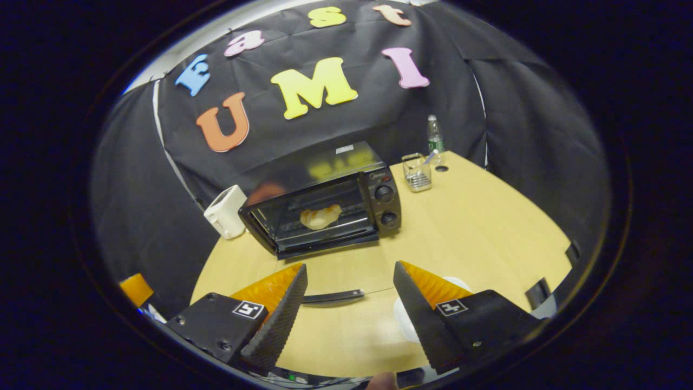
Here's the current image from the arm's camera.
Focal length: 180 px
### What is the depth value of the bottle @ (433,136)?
approximately 58.9 centimetres

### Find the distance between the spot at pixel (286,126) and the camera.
approximately 71.7 centimetres

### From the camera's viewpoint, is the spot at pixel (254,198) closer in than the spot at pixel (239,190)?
yes

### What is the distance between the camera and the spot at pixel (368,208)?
approximately 36.3 centimetres

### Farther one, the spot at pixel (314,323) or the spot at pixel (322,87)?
the spot at pixel (322,87)

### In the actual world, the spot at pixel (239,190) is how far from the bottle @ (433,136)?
approximately 85.4 centimetres

